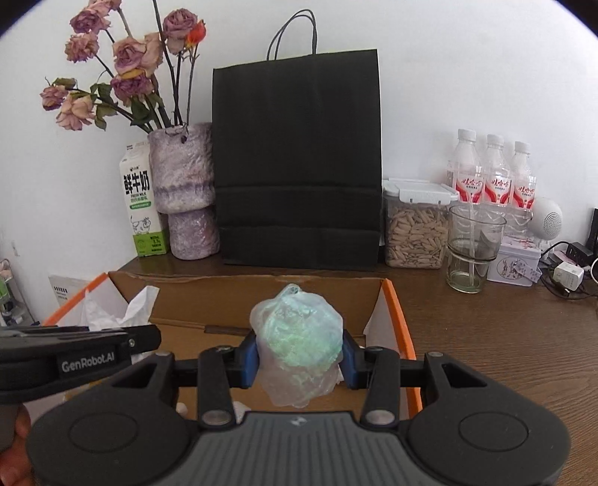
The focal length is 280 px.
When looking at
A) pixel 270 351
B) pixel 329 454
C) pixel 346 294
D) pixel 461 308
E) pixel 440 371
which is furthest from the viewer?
pixel 461 308

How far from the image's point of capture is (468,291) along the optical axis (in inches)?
13.67

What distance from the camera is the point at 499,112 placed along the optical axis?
0.35 m

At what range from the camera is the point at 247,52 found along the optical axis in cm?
39.3

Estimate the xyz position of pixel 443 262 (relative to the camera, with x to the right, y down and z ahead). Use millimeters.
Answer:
(244, -13, 429)

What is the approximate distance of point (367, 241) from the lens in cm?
40.3

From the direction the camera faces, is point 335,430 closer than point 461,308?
Yes

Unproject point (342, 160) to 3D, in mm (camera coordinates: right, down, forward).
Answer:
(60, -152, 362)

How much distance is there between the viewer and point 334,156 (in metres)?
0.36

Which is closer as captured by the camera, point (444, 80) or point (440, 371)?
point (440, 371)

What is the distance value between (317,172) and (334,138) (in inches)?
2.20

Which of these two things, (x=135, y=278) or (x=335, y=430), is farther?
(x=135, y=278)

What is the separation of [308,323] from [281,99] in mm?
358

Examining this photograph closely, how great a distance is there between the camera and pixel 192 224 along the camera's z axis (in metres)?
0.47

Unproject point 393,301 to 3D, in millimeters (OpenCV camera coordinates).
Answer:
(75, 25, 213)

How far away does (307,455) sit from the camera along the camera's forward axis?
0.146 feet

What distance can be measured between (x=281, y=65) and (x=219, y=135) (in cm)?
14.4

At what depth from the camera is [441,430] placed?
0.05 m

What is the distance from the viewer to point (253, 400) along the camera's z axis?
0.721 ft

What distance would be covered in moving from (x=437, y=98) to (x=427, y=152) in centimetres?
10.6

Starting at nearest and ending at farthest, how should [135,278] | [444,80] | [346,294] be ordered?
[346,294], [135,278], [444,80]

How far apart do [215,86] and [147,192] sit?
0.799 ft

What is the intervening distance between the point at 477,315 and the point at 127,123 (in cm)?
78.1
